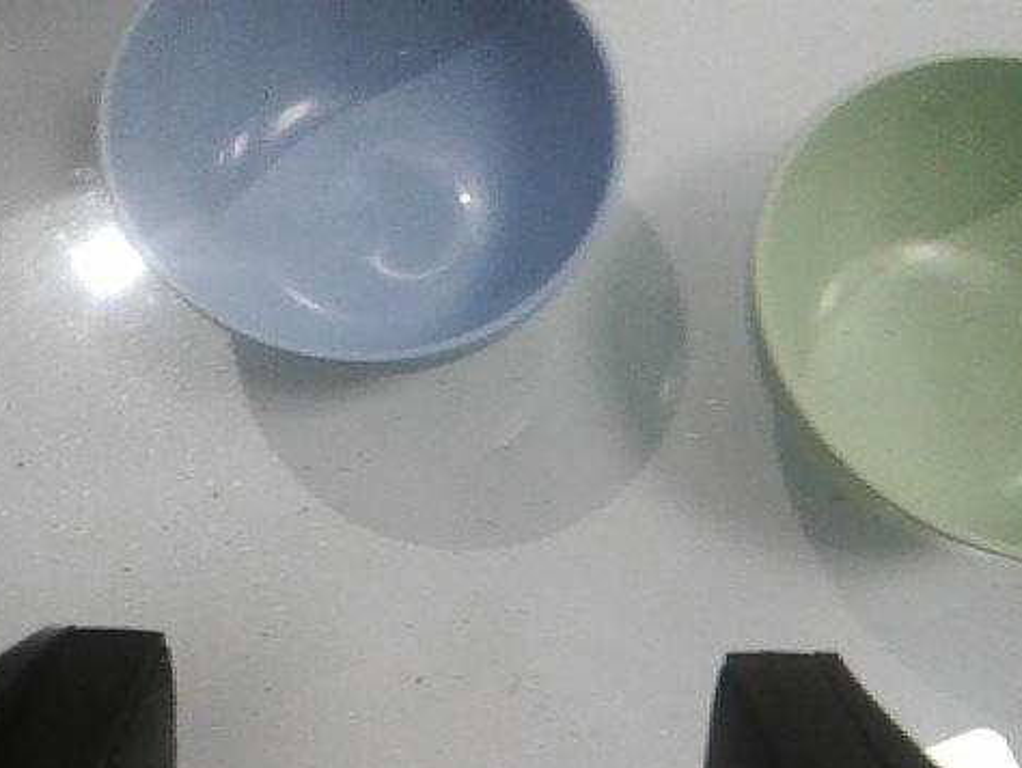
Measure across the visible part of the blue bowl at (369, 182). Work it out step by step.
True size ≈ 12.6 cm
Edge pixels: (108, 181), (609, 181)
Size in pixels = 609 − 108 = 501 px
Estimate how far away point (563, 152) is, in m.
0.30
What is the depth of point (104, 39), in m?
0.35
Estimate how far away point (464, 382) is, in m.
0.32
